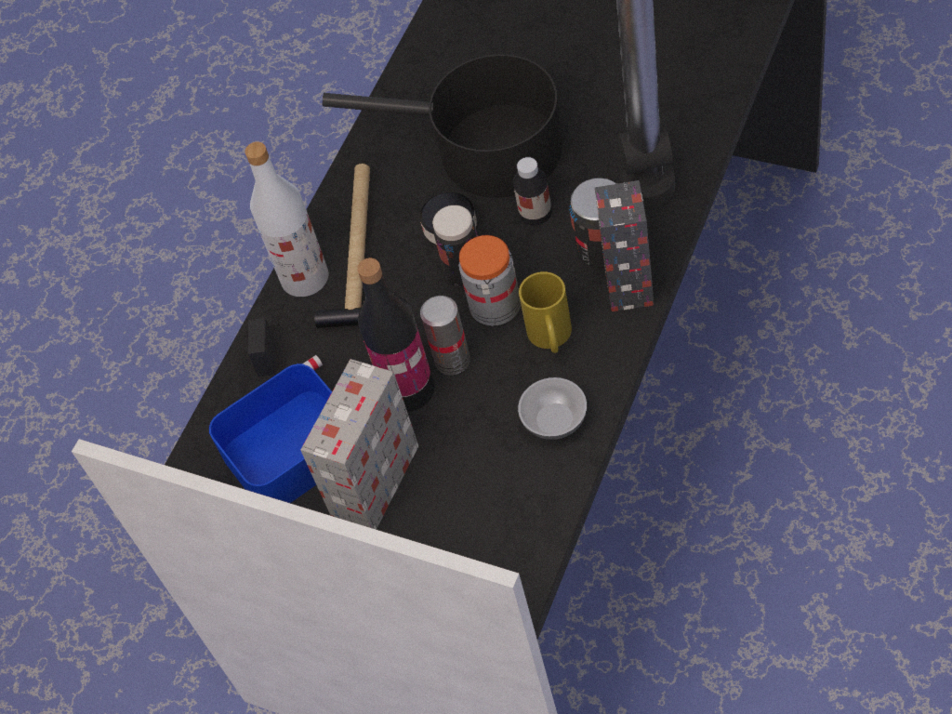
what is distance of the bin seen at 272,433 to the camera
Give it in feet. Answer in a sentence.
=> Measured from the camera, the bin seen at 272,433 is 7.8 ft away.
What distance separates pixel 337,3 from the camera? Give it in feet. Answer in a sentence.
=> Pixel 337,3 lies at roughly 12.5 ft from the camera.
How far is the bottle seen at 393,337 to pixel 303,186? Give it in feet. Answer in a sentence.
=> The Euclidean distance from the bottle seen at 393,337 to pixel 303,186 measures 4.5 ft.
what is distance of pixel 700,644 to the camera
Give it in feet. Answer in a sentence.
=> From the viewpoint of this photo, pixel 700,644 is 9.2 ft away.
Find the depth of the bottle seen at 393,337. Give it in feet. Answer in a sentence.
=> The bottle seen at 393,337 is at a depth of 7.2 ft.
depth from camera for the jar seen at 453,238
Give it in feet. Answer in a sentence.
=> The jar seen at 453,238 sits 7.8 ft from the camera.
